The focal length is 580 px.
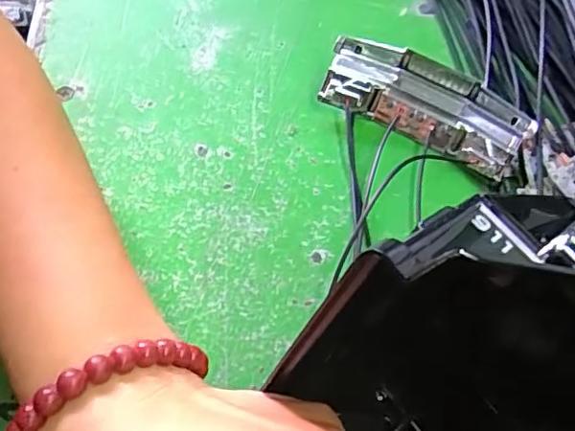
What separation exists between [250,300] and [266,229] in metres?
0.03

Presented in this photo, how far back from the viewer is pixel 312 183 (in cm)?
27.5

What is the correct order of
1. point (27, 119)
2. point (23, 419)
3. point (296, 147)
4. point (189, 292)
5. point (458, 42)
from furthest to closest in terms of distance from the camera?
point (458, 42) → point (296, 147) → point (189, 292) → point (27, 119) → point (23, 419)

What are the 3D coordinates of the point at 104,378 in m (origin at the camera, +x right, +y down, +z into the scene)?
(-0.052, 0.047, 0.167)

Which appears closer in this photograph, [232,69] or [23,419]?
[23,419]

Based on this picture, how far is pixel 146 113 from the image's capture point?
0.29m

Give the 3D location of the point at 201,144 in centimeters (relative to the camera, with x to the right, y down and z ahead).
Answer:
(-4.1, -3.5, 28.2)

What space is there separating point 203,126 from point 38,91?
7.9 cm

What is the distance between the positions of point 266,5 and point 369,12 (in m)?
0.06

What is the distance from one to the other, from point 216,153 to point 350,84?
0.241ft

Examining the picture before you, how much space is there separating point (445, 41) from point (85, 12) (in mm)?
199

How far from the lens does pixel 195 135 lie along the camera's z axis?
0.935ft

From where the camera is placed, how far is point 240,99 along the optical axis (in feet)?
0.97

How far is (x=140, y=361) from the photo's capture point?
0.572 ft

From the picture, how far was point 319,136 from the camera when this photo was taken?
287 mm

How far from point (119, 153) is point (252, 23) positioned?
0.10 m

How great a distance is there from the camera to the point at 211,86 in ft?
0.98

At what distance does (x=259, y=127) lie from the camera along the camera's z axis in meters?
0.29

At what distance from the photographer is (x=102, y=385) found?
167 millimetres

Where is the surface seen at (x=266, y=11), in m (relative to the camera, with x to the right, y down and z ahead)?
(-0.011, -0.113, 0.324)

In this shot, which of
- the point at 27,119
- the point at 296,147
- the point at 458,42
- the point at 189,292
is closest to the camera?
the point at 27,119

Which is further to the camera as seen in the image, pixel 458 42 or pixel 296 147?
pixel 458 42

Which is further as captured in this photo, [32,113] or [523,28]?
[523,28]
